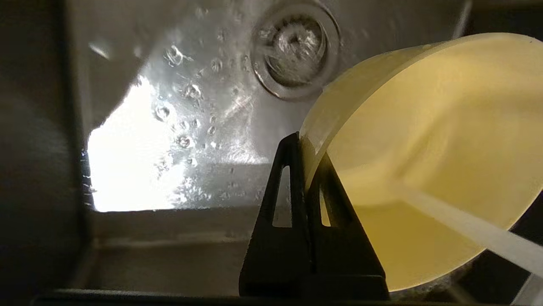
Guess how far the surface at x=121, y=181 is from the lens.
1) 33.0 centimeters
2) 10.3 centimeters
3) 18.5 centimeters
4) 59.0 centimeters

1

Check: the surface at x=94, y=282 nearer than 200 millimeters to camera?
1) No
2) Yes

1

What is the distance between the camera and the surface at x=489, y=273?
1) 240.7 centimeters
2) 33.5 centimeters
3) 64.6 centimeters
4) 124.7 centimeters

2

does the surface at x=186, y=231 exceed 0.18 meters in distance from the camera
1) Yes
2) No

1

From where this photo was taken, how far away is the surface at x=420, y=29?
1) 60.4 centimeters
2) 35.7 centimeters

2

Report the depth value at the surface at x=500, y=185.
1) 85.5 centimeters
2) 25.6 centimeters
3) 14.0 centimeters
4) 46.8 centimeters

3

